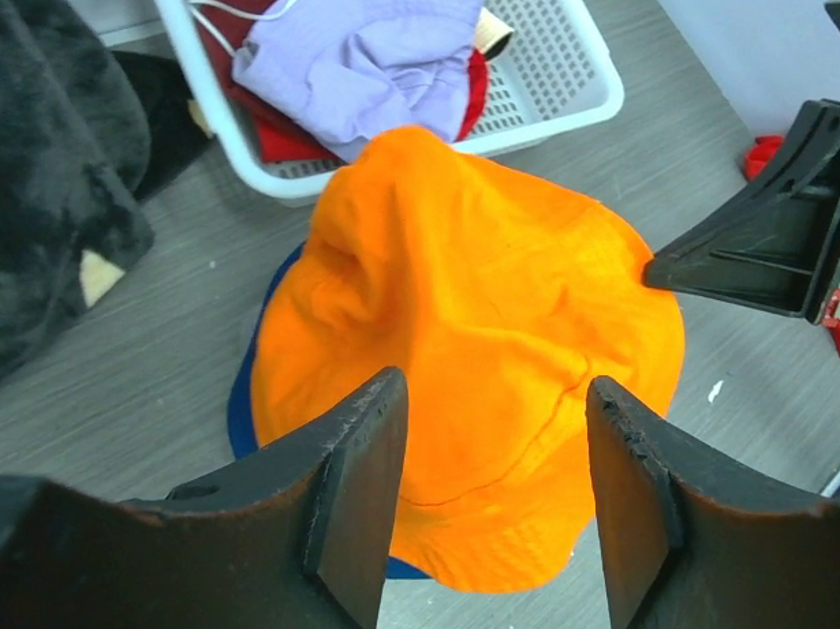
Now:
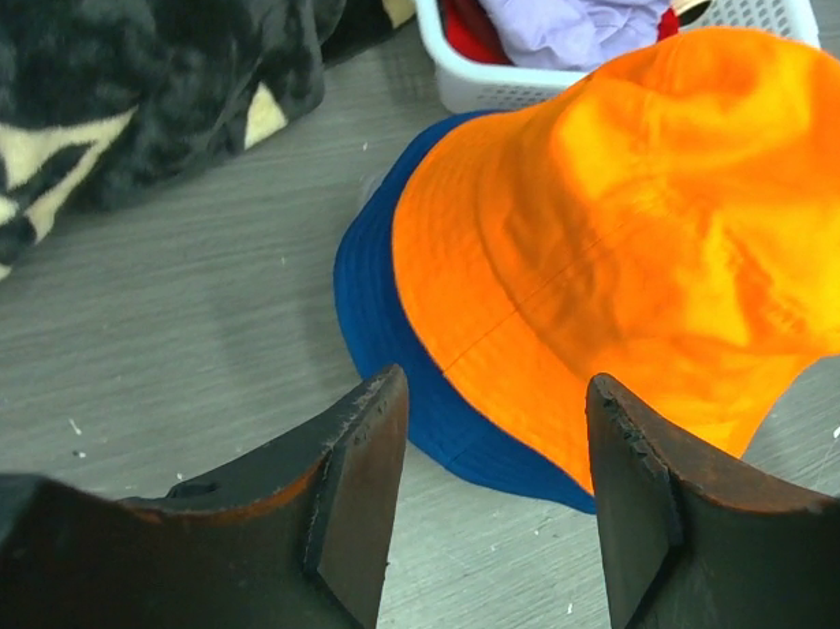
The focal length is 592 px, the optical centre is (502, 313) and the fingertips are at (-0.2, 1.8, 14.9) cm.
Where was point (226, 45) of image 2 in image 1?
[31, 255]
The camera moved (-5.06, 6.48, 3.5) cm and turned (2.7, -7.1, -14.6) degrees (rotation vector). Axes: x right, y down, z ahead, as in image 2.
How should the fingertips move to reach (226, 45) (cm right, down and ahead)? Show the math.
In image 1: (31, 255)
Lens distortion: small
Without the rotation = (31, 255) rotated by (-2.7, 7.1, 14.6) degrees = (166, 189)
Shift in y = 189 − 45 = 144 px
Pixels from centre = 189 − 313 = -124 px
Depth = (focal length × move down − pixels from centre × move ahead) / shift = (592 × 6.48 − (-124) × 3.5) / 144 = (3836.16 − (-434)) / 144 = 4270.16 / 144 = 29.7 cm
Right of the camera ≈ -14.0 cm
Down from the camera ≈ -13.6 cm
Offset = (right, down, depth) − fingertips = (-14.0, -13.6, 29.7) − (-0.2, 1.8, 14.9) = (-13.8, -15.4, 14.8) cm
Would the fingertips close on that exact spot? no
